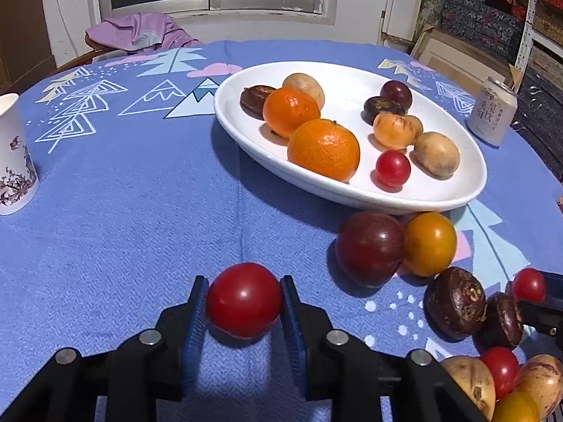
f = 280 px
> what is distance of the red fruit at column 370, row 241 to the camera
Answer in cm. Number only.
12.5
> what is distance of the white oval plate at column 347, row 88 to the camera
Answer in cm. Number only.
30.1
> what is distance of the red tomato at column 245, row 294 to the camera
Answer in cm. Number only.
10.4
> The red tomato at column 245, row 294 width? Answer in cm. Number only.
2.9
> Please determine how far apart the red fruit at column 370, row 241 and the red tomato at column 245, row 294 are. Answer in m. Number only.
0.066
